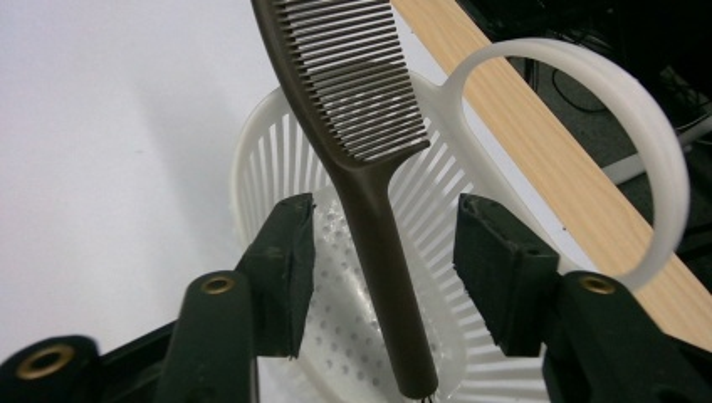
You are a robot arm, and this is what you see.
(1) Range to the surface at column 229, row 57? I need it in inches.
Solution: 10.1
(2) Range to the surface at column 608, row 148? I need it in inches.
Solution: 49.9
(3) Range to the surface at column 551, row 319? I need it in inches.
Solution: 2.7
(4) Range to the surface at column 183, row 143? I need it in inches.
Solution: 8.6
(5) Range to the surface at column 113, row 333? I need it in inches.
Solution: 6.5
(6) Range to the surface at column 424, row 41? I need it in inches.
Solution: 12.5
